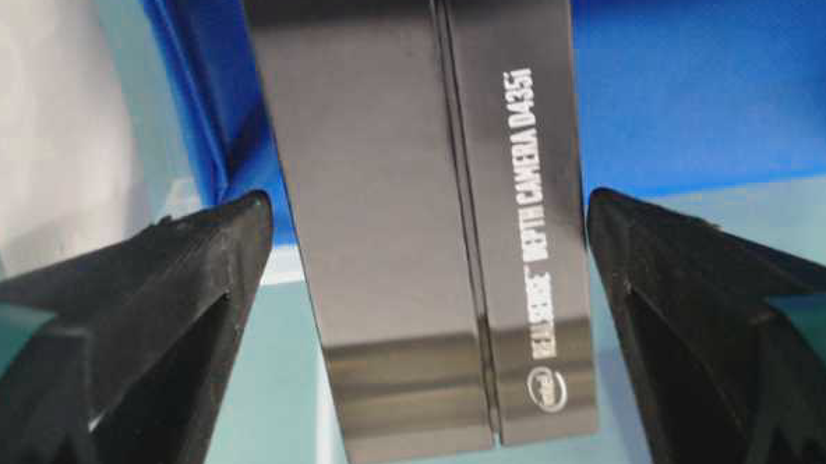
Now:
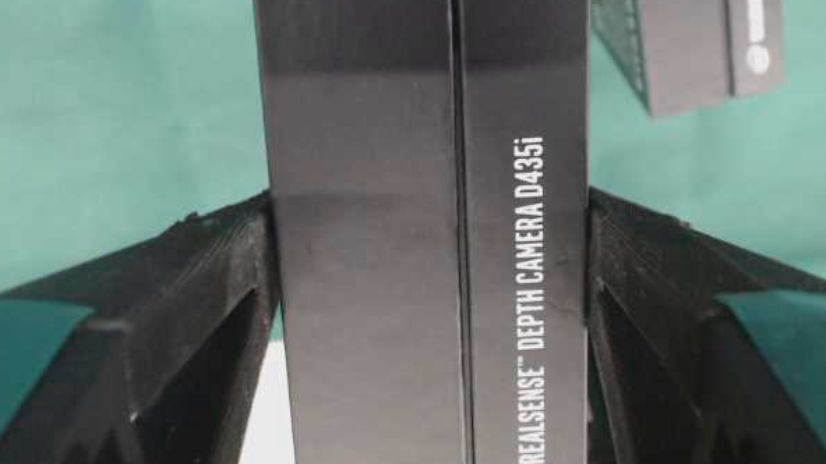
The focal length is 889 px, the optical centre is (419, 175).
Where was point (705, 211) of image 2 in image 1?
out of view
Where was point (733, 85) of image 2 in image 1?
out of view
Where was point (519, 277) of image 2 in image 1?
out of view
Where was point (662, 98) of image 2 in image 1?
out of view
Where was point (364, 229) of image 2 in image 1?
out of view
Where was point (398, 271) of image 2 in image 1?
out of view
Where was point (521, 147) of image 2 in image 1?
moved
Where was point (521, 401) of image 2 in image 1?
out of view
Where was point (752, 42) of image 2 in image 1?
out of view
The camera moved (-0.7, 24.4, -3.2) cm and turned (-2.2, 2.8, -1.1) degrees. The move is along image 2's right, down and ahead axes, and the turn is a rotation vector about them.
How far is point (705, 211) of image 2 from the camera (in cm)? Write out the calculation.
In image 1: out of view, so can't triangulate
Depth by eye: about 49.5 cm
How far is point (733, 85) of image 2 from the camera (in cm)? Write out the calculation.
In image 1: out of view, so can't triangulate
Depth by eye: about 36.0 cm
